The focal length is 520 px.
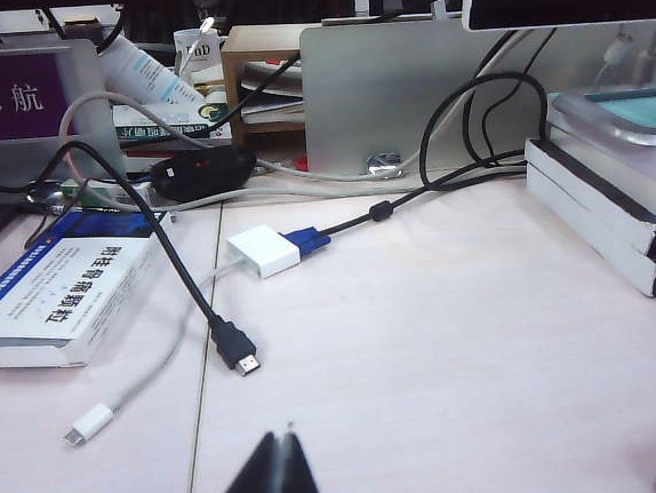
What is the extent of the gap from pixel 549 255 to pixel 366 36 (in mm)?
274

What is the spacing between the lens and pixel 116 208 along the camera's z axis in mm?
494

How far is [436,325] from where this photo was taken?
364mm

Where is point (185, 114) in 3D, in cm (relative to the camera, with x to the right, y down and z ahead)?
(-16.6, -15.3, 60.6)

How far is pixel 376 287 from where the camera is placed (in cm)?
40.7

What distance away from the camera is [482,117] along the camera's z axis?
558 millimetres

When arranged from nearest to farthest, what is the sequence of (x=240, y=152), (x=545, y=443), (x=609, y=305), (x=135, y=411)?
(x=545, y=443) < (x=135, y=411) < (x=609, y=305) < (x=240, y=152)

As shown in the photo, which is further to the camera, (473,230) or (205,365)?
(473,230)

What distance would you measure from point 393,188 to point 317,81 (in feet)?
0.453

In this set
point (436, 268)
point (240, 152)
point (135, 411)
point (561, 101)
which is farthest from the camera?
point (240, 152)

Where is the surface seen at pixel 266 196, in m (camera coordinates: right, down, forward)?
(-0.067, -0.055, 0.567)

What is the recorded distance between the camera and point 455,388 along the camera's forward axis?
12.30 inches

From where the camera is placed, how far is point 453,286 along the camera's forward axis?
404 millimetres

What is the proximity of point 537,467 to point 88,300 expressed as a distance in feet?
0.995

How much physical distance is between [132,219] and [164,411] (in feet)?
0.731

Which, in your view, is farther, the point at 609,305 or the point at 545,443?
the point at 609,305

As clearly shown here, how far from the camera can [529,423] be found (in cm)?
28.8

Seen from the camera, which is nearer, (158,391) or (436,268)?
(158,391)

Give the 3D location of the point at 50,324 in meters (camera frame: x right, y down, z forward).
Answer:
(-0.183, 0.051, 0.346)

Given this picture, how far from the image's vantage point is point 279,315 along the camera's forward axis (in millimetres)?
381

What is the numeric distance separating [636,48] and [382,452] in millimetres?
462

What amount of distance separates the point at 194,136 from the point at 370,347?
1.162 feet

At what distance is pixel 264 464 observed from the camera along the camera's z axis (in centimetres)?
8.5
